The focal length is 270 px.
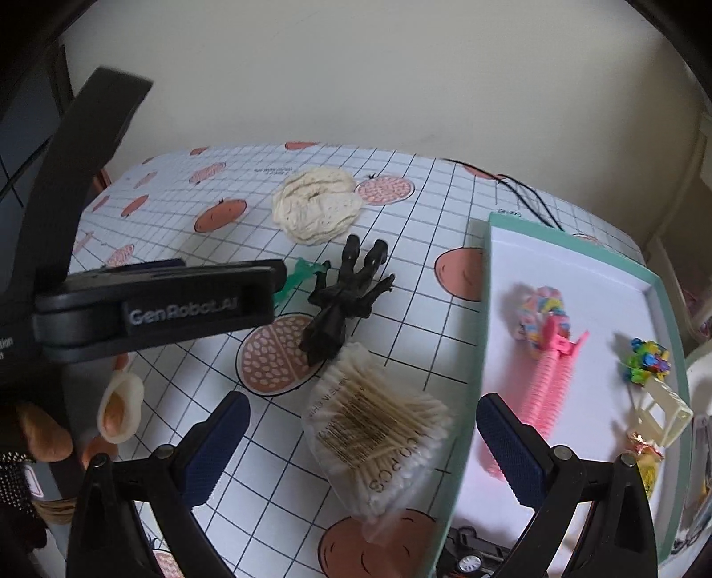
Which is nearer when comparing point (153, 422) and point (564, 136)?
point (153, 422)

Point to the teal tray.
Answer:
(483, 311)

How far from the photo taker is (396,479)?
0.380 ft

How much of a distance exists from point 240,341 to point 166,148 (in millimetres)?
835

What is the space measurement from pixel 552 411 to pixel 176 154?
0.825 m

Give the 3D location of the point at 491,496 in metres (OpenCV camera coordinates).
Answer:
(0.076, 0.108, 0.121)

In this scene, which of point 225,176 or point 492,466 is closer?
point 492,466

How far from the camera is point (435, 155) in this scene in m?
0.387

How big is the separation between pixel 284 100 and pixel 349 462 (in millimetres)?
560

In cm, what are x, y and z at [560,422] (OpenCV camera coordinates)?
(13.4, 7.3, 13.8)

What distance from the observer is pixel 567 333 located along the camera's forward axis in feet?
0.459

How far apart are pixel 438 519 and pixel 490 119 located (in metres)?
0.466

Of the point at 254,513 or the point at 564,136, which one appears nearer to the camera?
the point at 254,513

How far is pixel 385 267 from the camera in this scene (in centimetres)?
22.3

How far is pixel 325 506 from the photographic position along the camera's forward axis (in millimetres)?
128

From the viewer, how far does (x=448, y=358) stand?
17.6 centimetres

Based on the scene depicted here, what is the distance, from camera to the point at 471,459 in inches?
5.32

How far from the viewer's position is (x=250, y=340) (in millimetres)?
191
